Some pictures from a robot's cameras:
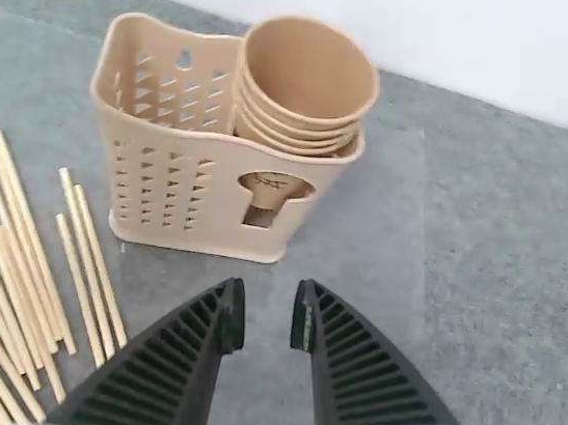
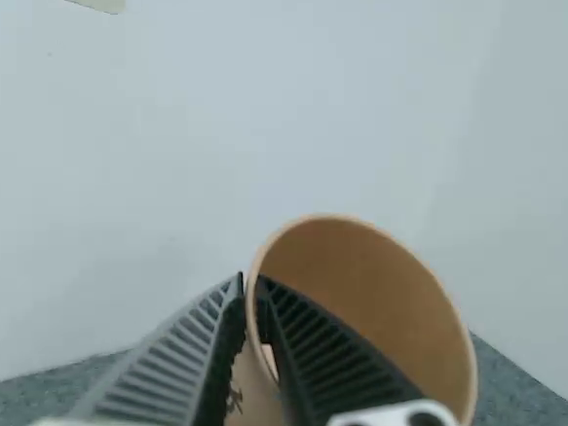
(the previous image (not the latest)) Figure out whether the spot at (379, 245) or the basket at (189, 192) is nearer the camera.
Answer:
The basket at (189, 192)
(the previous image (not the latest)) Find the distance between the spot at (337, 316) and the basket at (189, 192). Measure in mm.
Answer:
About 203 millimetres
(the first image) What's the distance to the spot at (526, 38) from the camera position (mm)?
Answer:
About 516 millimetres
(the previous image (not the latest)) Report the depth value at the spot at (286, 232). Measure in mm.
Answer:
About 351 millimetres
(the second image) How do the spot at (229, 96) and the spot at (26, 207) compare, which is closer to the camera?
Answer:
The spot at (26, 207)
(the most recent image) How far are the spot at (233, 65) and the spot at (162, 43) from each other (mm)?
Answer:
About 71 millimetres
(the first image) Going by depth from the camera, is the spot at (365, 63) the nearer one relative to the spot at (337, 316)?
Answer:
No
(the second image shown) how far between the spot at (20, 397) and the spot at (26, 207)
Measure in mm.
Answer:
About 178 millimetres
